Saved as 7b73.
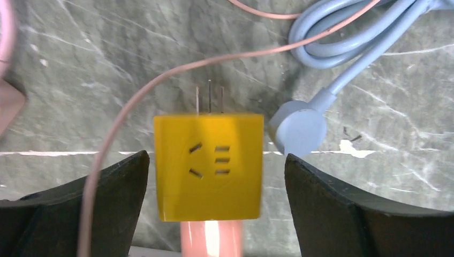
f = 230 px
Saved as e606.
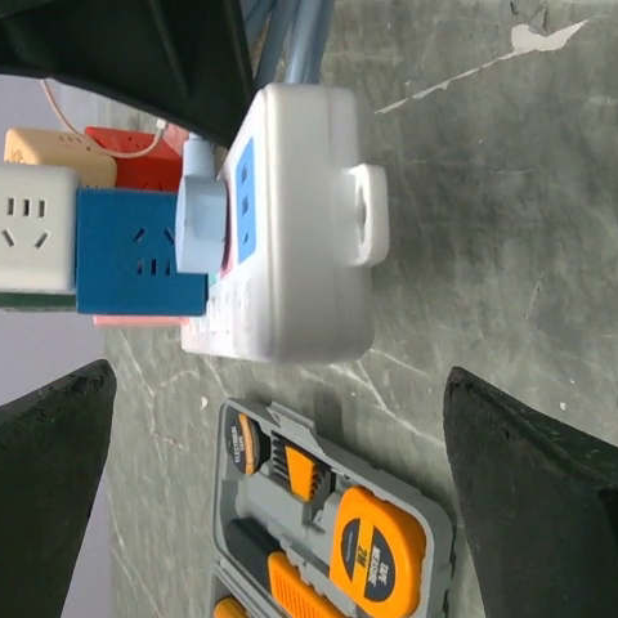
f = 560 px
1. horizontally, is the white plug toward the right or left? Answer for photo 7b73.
right
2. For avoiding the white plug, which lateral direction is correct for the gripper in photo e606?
right
